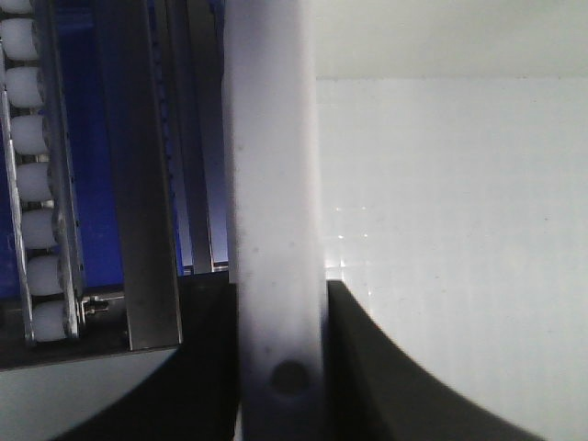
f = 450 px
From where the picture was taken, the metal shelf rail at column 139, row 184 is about 31.4 centimetres away.
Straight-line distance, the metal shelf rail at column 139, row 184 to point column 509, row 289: 25.9 centimetres.
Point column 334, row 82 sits 30.1 centimetres from the camera.
